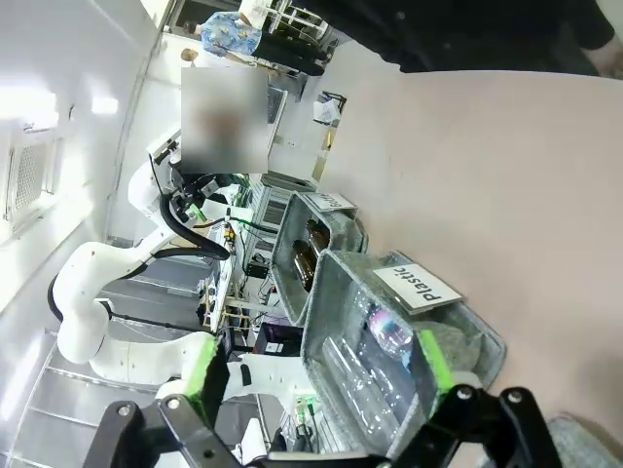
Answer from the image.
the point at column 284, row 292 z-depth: 0.82 m
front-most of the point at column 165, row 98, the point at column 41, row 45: The point at column 41, row 45
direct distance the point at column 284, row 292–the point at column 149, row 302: 4.50 m
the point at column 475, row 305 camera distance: 0.38 m
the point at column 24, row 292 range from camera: 2.54 m
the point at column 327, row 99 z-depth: 2.85 m
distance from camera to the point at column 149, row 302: 4.63 m
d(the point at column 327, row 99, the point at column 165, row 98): 3.34 m
